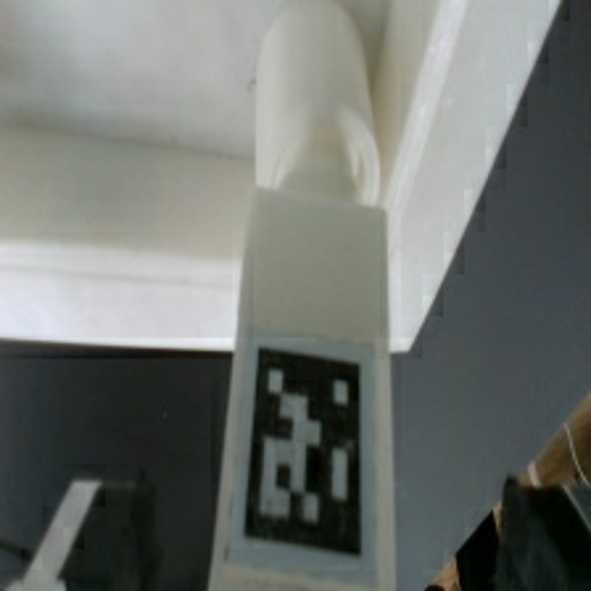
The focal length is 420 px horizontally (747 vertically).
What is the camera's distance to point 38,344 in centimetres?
18.4

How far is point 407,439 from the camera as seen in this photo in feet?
0.84

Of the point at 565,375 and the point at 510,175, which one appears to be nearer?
the point at 510,175

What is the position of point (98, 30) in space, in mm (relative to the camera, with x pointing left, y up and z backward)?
(55, 40, -115)

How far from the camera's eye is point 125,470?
0.807 ft

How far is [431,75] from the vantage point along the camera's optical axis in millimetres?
99

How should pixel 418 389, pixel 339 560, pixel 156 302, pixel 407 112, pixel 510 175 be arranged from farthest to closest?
pixel 418 389 > pixel 510 175 > pixel 156 302 > pixel 407 112 > pixel 339 560

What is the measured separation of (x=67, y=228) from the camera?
0.386 ft

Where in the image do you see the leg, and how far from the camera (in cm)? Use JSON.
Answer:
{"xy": [317, 397], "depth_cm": 8.1}

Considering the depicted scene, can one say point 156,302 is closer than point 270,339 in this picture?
No

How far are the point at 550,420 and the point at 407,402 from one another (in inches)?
3.90

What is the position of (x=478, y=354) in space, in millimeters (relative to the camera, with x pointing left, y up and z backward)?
(-93, -19, -216)

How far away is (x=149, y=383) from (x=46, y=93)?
0.10 m

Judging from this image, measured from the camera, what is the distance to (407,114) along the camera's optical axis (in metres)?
0.10

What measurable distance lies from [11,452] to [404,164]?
227 mm

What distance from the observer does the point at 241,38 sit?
0.12 metres

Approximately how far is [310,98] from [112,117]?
0.07 m

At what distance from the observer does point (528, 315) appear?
20.3 centimetres
